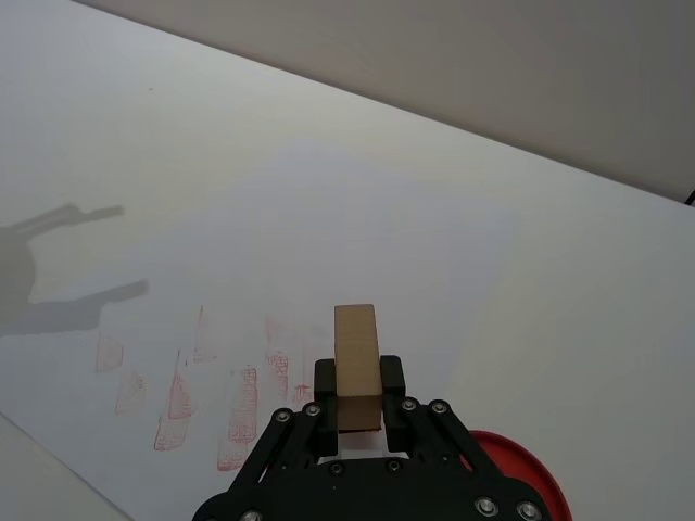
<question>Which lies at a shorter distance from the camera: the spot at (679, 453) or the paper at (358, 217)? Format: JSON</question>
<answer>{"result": "spot at (679, 453)"}</answer>
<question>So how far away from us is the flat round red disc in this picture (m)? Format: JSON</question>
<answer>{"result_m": 0.189}</answer>
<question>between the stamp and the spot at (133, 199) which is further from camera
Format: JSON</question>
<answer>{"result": "spot at (133, 199)"}</answer>
